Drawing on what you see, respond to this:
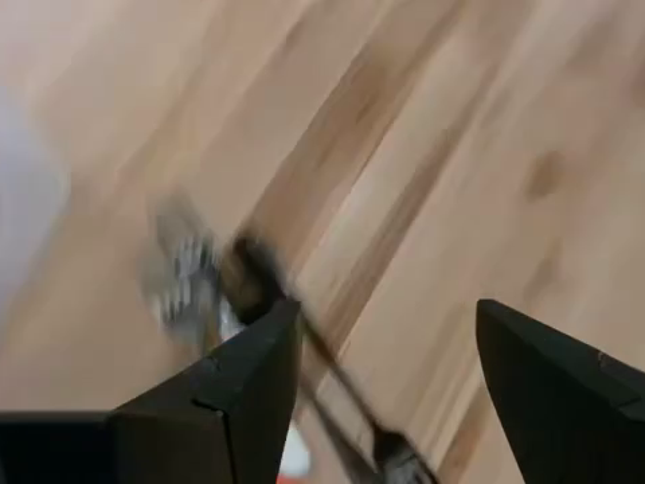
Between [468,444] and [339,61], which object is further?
[339,61]

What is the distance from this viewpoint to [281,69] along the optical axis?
282 millimetres

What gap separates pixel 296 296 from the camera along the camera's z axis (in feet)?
0.855

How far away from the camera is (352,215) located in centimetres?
27.3

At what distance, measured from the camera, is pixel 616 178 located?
305 mm

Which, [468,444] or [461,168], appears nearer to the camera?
[468,444]

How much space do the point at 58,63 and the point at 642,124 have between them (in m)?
0.403

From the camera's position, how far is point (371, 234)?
0.895ft

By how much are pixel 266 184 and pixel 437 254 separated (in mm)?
116

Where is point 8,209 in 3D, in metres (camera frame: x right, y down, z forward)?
(-0.168, -0.018, 0.244)

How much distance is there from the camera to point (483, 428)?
10.40 inches

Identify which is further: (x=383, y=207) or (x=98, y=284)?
(x=383, y=207)

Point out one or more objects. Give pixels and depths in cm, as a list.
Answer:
- dark fork (402, 459): 25.4 cm

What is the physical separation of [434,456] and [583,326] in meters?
0.135

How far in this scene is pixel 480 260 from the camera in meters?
0.281

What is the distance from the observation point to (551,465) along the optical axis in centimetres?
7.1

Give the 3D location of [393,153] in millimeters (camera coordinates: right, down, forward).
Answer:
(47, -58, 283)

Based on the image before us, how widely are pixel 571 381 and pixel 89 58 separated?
0.297 m
